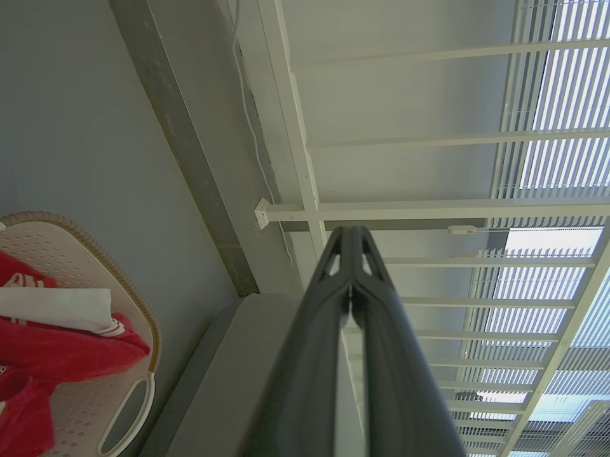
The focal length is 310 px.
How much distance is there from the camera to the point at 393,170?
102.2 cm

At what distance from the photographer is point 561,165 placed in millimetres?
756

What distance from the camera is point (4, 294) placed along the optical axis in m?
0.341

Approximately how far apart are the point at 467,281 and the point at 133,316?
3.486ft

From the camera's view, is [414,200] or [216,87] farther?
[414,200]

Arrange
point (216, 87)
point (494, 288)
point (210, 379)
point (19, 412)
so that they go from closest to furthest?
1. point (19, 412)
2. point (210, 379)
3. point (216, 87)
4. point (494, 288)

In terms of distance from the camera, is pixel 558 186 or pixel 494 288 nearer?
pixel 558 186

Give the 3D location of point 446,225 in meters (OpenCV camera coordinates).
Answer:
(0.489, -0.010, 1.024)

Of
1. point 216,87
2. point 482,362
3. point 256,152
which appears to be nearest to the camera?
point 216,87

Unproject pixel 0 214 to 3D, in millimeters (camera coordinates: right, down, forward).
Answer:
(-377, -18, 405)

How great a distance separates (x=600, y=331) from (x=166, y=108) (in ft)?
5.737

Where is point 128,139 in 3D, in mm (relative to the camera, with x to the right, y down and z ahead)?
(-323, -165, 592)

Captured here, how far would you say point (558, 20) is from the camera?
1.936ft

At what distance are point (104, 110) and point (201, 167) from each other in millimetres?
213

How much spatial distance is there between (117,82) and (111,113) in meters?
0.062

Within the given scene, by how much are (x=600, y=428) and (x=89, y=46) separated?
9.068 feet

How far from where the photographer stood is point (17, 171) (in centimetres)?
42.3

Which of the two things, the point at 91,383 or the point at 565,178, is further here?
the point at 565,178

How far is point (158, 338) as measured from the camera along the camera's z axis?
464 millimetres

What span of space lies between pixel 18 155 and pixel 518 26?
3.132ft

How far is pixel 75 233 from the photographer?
346mm

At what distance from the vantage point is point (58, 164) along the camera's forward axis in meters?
0.474

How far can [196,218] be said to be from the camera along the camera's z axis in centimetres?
78.3
